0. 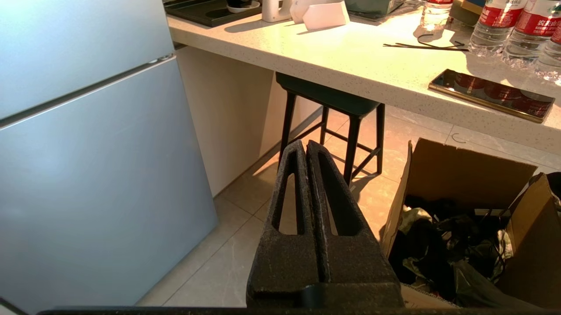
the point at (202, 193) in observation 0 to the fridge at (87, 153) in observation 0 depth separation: 389 mm
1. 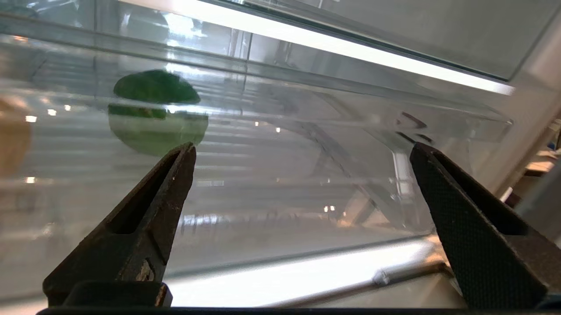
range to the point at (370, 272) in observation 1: 276 mm
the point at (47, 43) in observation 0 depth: 519 mm
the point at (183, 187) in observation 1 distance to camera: 107 mm
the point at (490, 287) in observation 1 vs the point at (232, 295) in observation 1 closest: the point at (490, 287) in observation 1
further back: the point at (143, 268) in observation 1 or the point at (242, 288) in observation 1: the point at (242, 288) in observation 1
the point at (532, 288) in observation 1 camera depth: 64 mm
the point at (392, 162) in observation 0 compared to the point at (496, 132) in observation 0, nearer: the point at (496, 132) in observation 0
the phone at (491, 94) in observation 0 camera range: 459 mm
